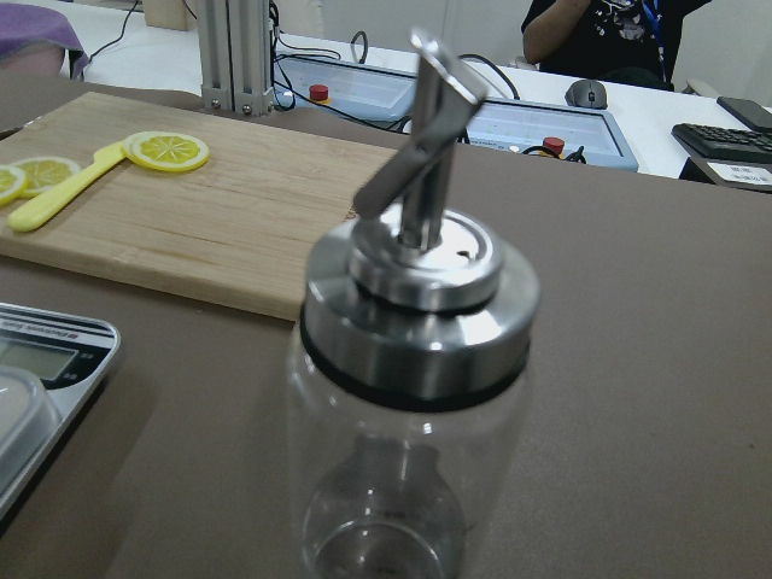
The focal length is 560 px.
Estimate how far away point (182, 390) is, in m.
0.296
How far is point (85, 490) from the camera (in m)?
0.247
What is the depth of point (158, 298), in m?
0.351
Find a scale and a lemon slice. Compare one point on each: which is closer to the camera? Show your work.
Scale: at (57, 355), depth ≈ 27.8 cm
Lemon slice: at (153, 150), depth ≈ 44.9 cm
Comparison: 27.8 < 44.9
Answer: scale
